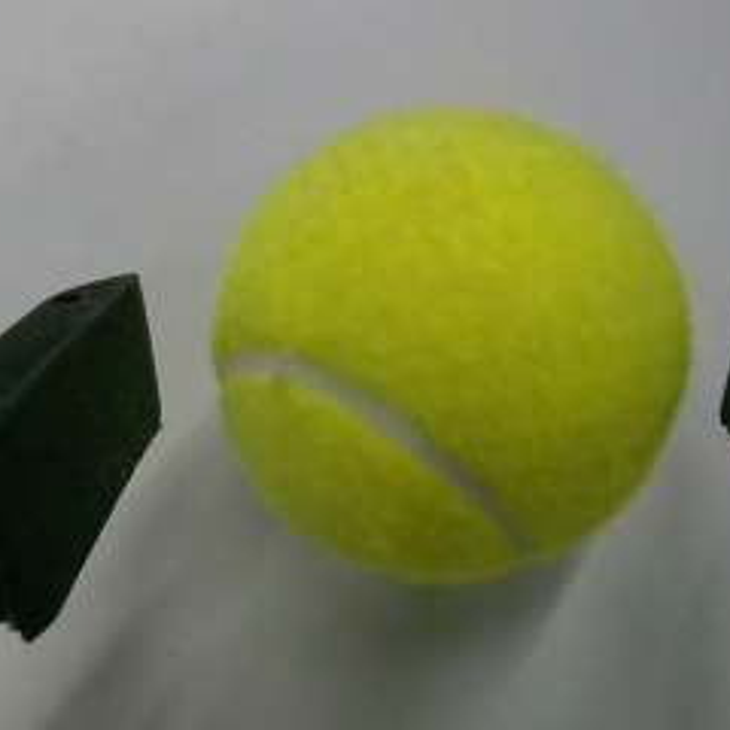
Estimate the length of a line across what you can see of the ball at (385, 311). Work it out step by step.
Real span: about 5.9 cm
Opposite edges: (237, 237), (659, 448)
Apparent span = sqrt((659 - 237)^2 + (448 - 237)^2) = 472 px
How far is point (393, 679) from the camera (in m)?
0.111
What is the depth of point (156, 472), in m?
0.121
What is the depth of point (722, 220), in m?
0.155
